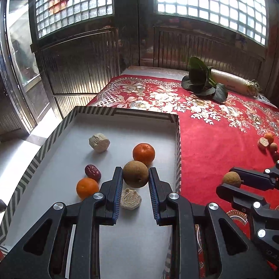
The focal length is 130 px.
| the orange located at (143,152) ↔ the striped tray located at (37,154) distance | 6.9 in. |
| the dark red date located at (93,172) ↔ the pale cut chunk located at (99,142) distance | 1.9 in. |
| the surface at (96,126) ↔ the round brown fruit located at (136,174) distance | 7.3 in. |
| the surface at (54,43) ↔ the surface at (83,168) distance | 35.8 in. |
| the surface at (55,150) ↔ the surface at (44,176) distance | 2.3 in. |
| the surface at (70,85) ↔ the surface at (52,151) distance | 31.8 in. |
